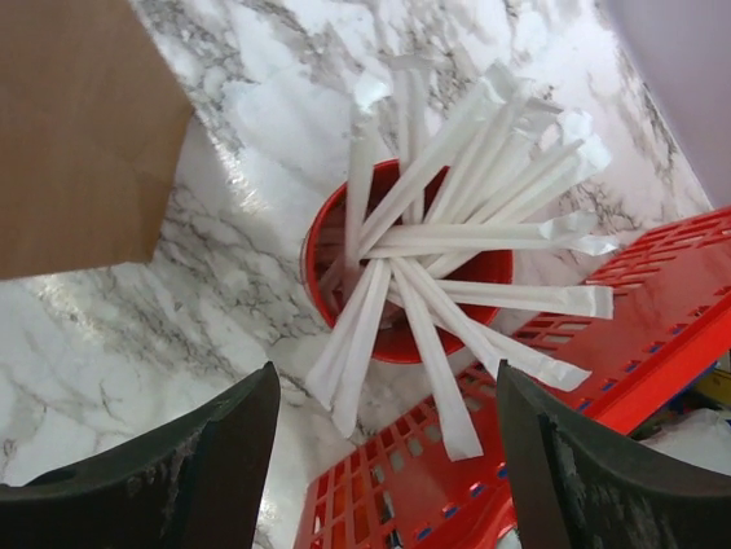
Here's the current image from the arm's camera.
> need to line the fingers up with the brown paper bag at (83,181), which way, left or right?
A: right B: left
B
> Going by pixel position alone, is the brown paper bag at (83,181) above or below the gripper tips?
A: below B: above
B
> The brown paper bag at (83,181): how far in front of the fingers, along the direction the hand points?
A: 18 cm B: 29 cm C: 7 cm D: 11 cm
D
